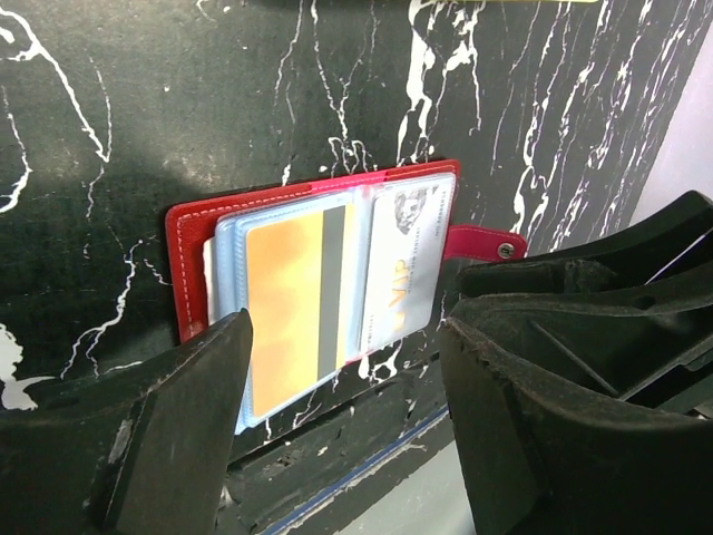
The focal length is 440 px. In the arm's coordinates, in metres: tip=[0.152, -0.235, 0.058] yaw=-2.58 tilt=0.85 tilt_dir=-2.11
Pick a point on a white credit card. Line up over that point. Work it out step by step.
White credit card: at (412, 208)
Going straight down, the gripper lands at: (283, 289)
Gap right in the picture ≈ 0.077 m
Gap up in the picture ≈ 0.012 m
Picture right, in the arm's axes = (cos(yaw), sin(yaw)) = (cos(-2.58), sin(-2.58)) = (-0.846, -0.533)
Picture up, in the arm's axes = (-sin(yaw), cos(yaw)) = (0.533, -0.846)
Move = gap right * picture right + gap up * picture up = 0.077 * (-0.846, -0.533) + 0.012 * (0.533, -0.846) = (-0.059, -0.051) m
Target = tip + move = (0.152, -0.235) + (-0.059, -0.051) = (0.093, -0.286) m
Length of the move = sqrt((-0.059)^2 + (-0.051)^2) = 0.078 m
Lined up before the move (within 0.02 m)? 0.078 >= 0.02, so no
